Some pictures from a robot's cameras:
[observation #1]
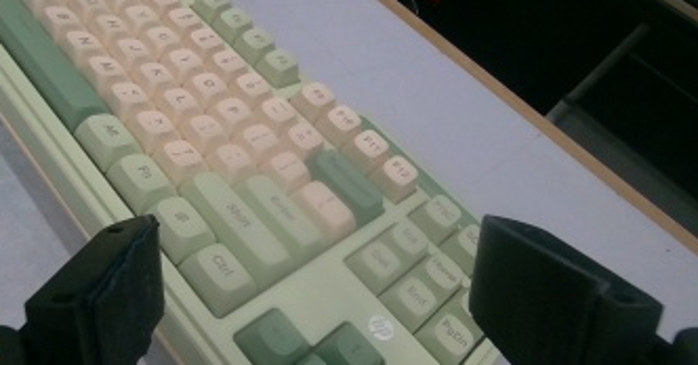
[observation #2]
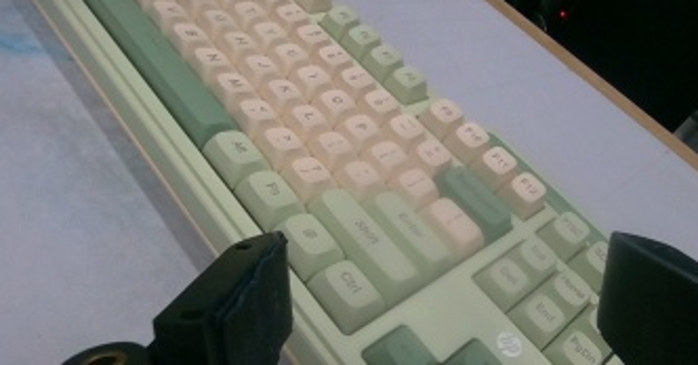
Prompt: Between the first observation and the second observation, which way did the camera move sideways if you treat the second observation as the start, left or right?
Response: right

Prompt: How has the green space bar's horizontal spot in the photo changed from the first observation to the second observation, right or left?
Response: right

